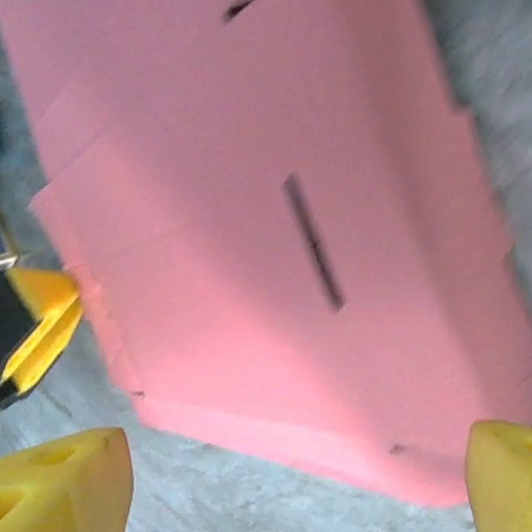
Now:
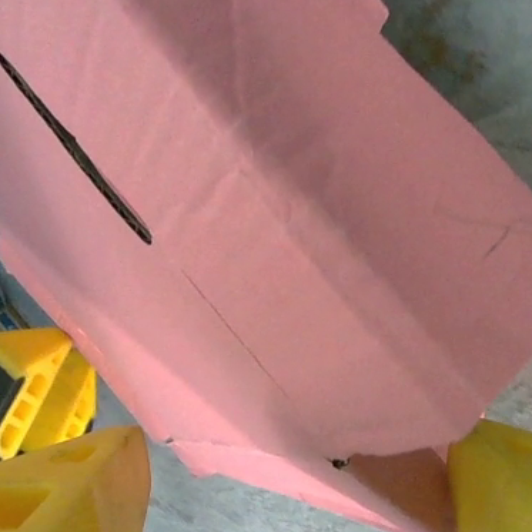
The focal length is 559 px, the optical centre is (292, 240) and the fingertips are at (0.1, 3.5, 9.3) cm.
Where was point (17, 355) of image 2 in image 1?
[40, 298]
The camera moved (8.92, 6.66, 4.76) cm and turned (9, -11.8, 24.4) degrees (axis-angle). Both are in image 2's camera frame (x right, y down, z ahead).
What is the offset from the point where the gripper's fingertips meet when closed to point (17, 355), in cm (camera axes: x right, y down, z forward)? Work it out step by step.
Same point in image 1: (40, 298)
Lens distortion: small
Corrected for the turn = (40, 298) rotated by (-9, 11.8, -24.4) degrees = (221, 455)
Disparity in x = 221 − 17 = 204 px
Pixels from centre = 221 − 292 = -71 px
Depth = (focal length × move right − pixels from centre × move ahead) / disparity = (559 × 8.92 − (-71) × 4.76) / 204 = (4986.28 − (-337.96)) / 204 = 5324.24 / 204 = 26.1 cm
Right of the camera ≈ -13.0 cm
Down from the camera ≈ 5.4 cm
From the fingertips = (right, down, depth) − fingertips = (-13.0, 5.4, 26.1) − (0.1, 3.5, 9.3) = (-13.1, 1.9, 16.8) cm
Between the fingers? no
